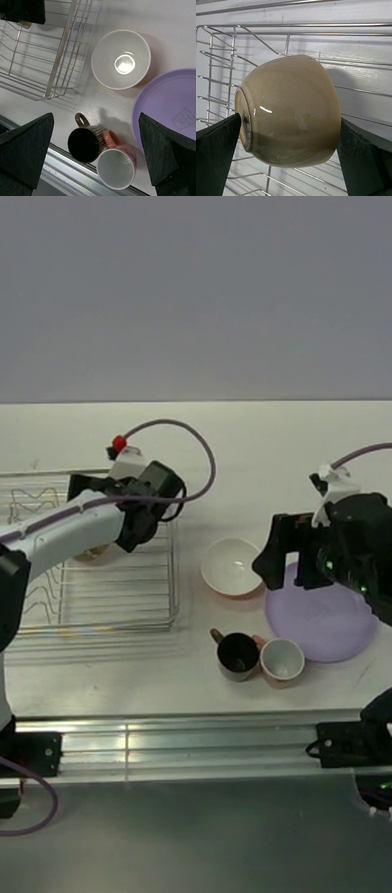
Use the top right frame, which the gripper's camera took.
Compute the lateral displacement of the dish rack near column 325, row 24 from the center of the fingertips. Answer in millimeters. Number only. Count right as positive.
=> +48
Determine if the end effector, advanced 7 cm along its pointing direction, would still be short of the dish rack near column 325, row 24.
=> Yes.
